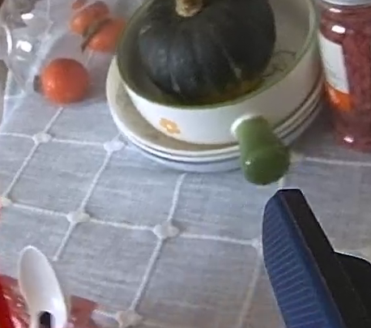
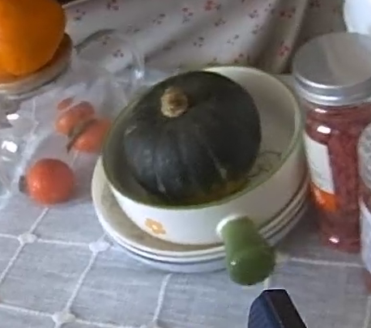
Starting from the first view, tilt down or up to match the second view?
Up.

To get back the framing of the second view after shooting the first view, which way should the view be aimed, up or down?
Up.

